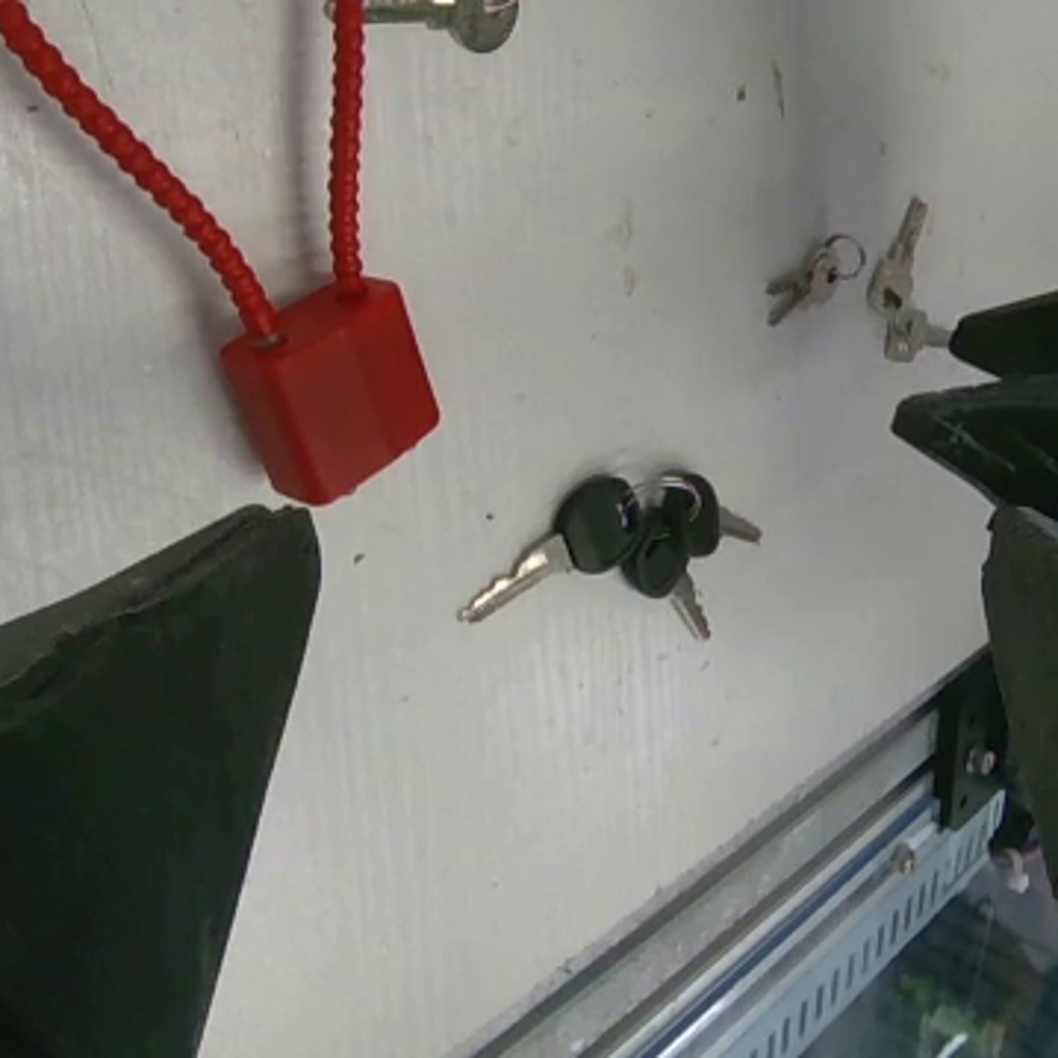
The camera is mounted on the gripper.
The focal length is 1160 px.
Question: To separate the key near 596,523 from the red lock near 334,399 by inserting the gripper between them, on which side of the red lock does it enter in the image, right or left?
Answer: right

Question: To set a sponge in the same half of the image as the red lock, should the robot put it in the left or right half?
Answer: left

